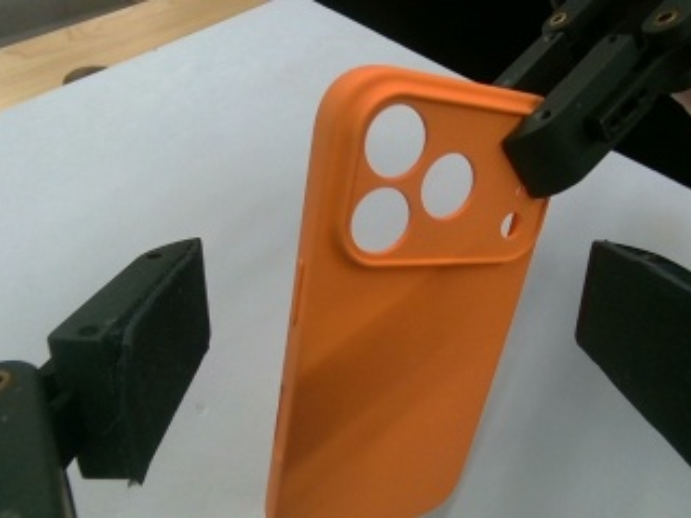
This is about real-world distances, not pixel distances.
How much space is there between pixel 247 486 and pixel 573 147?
7.40 inches

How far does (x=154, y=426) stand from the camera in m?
0.077

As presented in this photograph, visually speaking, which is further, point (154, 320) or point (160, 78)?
point (160, 78)

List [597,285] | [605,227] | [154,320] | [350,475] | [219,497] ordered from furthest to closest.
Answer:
[605,227] > [219,497] > [350,475] > [597,285] > [154,320]

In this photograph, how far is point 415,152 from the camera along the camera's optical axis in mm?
383

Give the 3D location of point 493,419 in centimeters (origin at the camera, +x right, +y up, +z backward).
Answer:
(7.9, -8.6, -25.0)

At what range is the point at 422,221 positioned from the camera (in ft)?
0.396

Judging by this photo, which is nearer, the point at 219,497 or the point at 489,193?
the point at 489,193

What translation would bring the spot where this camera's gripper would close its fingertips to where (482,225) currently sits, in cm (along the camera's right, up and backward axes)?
(2.8, 1.1, -1.8)

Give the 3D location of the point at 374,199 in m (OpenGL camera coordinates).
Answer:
(0.021, 0.043, -0.340)

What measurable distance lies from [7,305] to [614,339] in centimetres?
27.1

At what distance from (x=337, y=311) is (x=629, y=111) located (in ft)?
0.302

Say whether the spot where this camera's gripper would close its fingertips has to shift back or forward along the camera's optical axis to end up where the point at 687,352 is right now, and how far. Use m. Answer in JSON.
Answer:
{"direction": "back", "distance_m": 0.035}

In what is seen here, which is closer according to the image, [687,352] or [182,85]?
[687,352]

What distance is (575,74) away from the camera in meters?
0.121

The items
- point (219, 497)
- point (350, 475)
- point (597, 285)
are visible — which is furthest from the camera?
point (219, 497)

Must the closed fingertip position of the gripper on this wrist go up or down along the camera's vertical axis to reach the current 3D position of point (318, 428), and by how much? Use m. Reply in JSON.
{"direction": "down", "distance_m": 0.047}

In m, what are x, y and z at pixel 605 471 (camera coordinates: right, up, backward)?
(0.136, -0.111, -0.243)

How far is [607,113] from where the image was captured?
116 mm

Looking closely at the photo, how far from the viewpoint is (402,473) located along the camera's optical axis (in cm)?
16.1

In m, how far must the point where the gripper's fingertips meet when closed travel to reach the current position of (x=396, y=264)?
0.009

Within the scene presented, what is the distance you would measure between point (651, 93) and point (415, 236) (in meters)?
0.070

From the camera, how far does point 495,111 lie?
118mm

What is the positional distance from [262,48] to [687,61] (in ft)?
1.275

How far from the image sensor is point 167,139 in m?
0.338

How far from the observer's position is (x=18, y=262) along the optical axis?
0.256 m

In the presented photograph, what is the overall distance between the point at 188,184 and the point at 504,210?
24.0 cm
